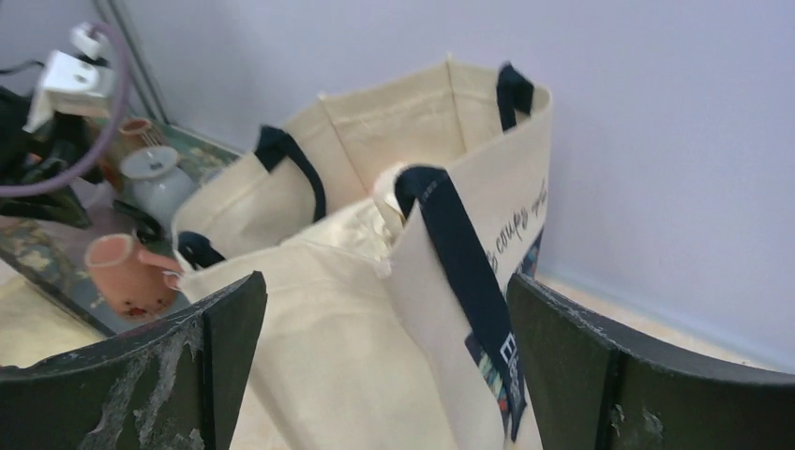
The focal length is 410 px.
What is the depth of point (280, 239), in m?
0.42
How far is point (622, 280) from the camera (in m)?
0.49
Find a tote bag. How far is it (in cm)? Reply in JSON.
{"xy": [387, 367], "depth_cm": 25.0}
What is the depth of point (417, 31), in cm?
41.8
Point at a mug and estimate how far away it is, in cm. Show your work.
Location: (133, 274)
Edge pixels: (85, 252), (173, 302)
Apparent size = sqrt((173 - 85)**2 + (302 - 252)**2) = 101 px
Physical size ~ 10.3 cm
Depth = focal length * physical size / apparent size = 410 * 10.3 / 101 = 41.8 cm
